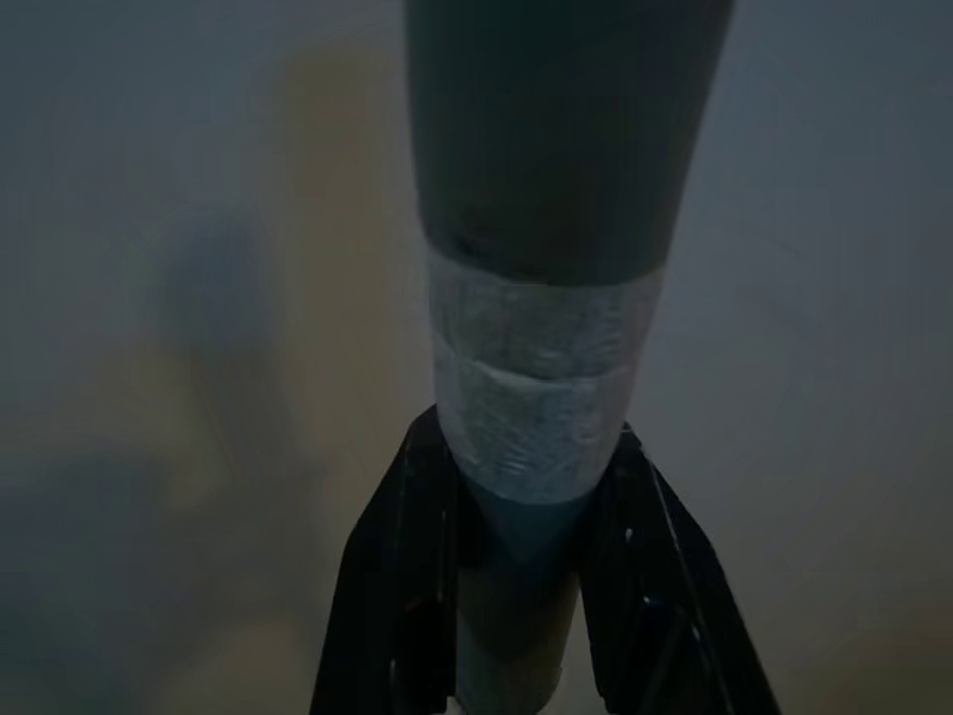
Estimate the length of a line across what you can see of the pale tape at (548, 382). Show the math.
Real size ≈ 2.3 cm
Edge pixels: (435, 373), (632, 389)
Apparent size = √((632 - 435)² + (389 - 373)²) = 198 px
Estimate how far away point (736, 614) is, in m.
0.066
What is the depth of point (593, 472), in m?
0.072
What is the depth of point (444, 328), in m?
0.064
